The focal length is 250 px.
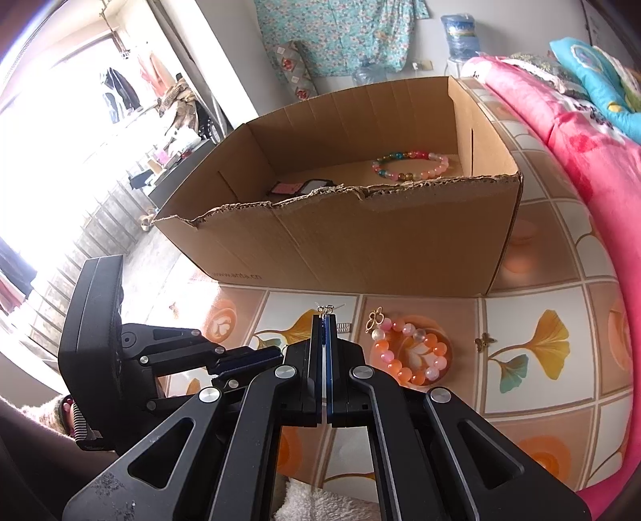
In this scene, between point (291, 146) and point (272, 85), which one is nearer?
point (291, 146)

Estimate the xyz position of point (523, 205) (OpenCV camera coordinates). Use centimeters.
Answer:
(19.7, -5.8, 18.5)

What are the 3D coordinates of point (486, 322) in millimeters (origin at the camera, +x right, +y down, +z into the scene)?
(118, 44, 153)

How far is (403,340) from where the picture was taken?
17.0cm

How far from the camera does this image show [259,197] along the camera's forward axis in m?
0.357

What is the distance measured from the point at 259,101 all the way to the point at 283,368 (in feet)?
6.456

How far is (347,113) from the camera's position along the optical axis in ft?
0.913

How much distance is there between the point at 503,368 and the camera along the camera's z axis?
0.127 metres

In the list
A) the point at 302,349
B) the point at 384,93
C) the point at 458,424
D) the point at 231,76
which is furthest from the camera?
the point at 231,76

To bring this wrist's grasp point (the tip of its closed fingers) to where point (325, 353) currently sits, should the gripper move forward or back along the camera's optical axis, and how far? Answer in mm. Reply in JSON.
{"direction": "back", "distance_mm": 34}

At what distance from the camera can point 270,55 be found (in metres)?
1.468

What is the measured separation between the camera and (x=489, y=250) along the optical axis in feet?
0.403

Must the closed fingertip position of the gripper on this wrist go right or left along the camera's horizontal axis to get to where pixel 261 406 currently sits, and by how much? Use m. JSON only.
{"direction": "left", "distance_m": 0.020}

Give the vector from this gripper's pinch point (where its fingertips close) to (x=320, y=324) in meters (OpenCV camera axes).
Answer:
(-0.005, -0.008, -0.016)

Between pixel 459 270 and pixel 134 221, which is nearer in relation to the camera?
pixel 459 270

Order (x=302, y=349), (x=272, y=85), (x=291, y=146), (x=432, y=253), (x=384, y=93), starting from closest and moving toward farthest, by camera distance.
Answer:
(x=302, y=349), (x=432, y=253), (x=384, y=93), (x=291, y=146), (x=272, y=85)

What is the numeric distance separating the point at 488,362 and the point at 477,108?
0.179m

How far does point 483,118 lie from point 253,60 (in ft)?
6.709

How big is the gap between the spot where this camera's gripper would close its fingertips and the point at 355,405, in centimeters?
6.1

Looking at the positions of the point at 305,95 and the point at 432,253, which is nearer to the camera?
the point at 432,253

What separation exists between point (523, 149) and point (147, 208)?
2761 mm

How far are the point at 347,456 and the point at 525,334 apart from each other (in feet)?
0.502

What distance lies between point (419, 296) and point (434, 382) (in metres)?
0.069

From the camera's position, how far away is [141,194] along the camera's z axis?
188.7 cm

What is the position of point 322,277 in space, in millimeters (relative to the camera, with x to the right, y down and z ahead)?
(-4, 11, 201)

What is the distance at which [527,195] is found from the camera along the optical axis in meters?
0.188

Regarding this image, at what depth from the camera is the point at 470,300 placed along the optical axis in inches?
6.60
